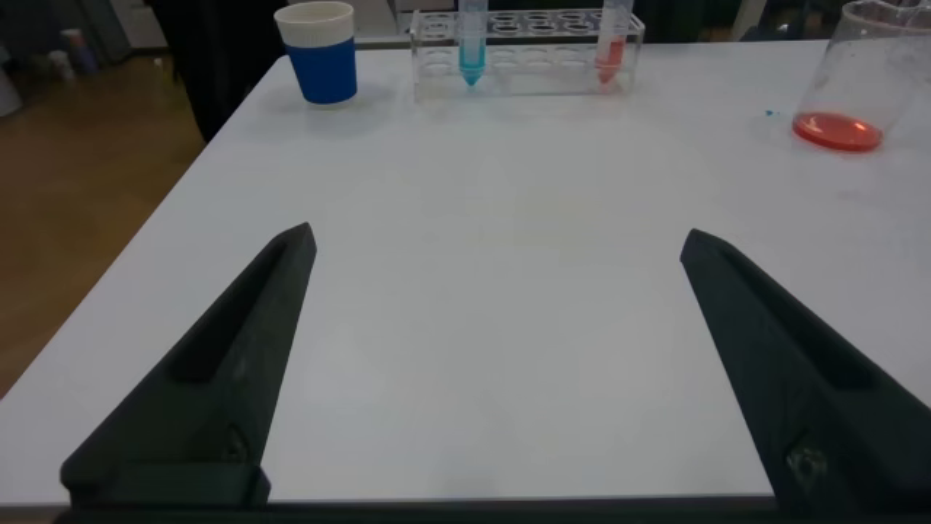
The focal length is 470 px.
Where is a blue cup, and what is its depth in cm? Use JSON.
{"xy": [322, 80], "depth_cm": 47.4}
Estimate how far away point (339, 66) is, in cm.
47.0
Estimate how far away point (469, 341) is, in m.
0.276
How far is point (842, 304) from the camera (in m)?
0.289
